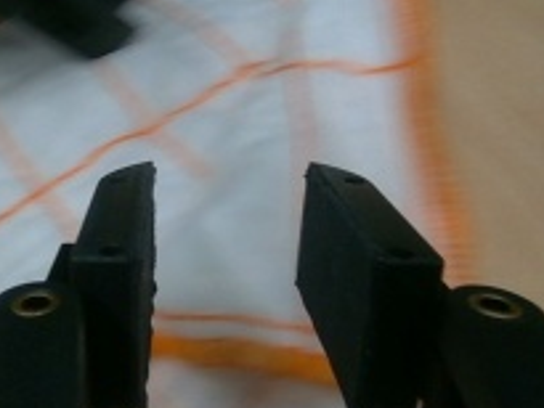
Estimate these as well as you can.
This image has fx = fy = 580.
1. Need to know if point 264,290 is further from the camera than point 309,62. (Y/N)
N
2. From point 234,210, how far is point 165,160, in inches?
1.2
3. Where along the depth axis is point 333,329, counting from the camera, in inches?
3.6
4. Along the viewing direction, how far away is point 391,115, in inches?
8.5
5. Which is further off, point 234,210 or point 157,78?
point 157,78
